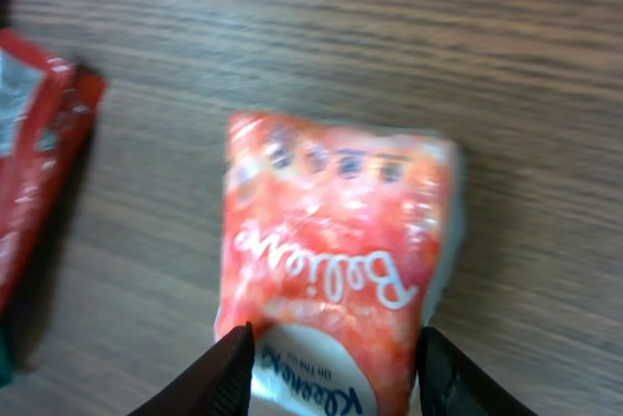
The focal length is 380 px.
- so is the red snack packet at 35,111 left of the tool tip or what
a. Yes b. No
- a
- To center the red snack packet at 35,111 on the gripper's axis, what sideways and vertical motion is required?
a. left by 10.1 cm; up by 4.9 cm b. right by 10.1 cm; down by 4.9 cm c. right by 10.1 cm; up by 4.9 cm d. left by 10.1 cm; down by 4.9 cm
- a
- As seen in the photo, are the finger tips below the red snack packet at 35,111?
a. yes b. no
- a
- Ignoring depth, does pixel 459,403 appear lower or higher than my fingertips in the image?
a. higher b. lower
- b
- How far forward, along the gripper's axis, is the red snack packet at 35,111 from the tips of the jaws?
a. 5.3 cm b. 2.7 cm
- a
